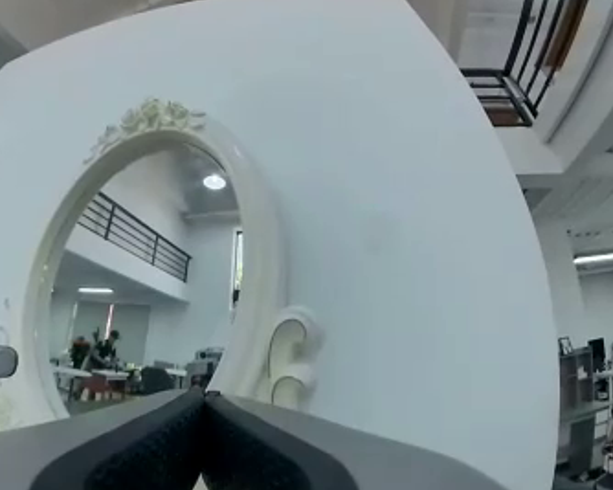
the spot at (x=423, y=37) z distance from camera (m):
0.576
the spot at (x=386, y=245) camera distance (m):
0.387
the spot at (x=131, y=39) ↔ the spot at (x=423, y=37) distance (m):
0.996
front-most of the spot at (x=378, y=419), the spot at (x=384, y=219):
spot at (x=378, y=419)
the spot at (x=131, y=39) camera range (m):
0.774
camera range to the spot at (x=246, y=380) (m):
0.278
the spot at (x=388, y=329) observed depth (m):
0.346
